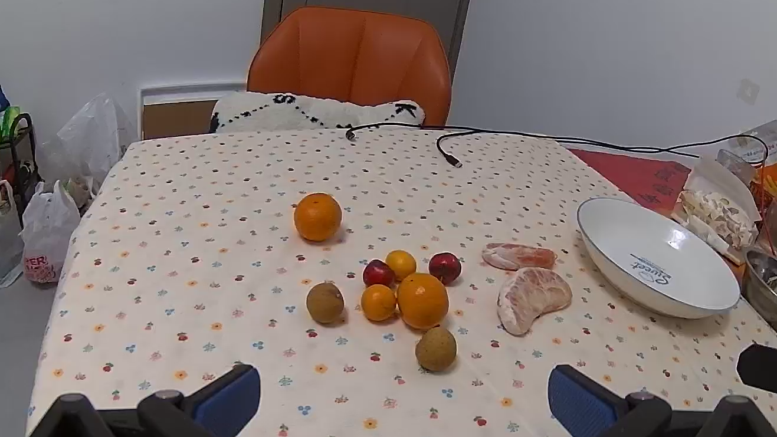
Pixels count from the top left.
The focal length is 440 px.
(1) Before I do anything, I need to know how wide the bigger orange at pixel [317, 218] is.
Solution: roughly 4.1 cm
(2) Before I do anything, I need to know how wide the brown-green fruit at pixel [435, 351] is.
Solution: roughly 2.6 cm
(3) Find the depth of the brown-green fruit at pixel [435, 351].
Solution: roughly 27.5 cm
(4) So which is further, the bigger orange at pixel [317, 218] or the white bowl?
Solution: the white bowl
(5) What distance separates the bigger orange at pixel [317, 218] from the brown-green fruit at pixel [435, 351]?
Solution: roughly 16.0 cm
